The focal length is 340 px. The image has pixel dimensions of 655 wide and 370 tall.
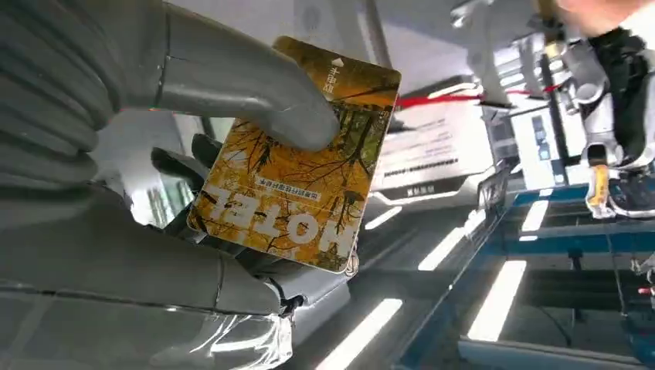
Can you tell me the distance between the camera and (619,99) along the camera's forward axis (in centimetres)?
141.2

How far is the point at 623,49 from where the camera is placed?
4.600 ft

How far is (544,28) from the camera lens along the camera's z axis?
1503mm

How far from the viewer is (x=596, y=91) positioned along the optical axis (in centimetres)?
136.4

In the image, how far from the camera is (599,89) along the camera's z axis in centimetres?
136.1

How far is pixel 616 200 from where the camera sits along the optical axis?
1598 millimetres

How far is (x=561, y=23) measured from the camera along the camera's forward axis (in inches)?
56.33

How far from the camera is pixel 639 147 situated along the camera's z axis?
1.422 m

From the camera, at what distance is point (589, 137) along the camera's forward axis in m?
1.427
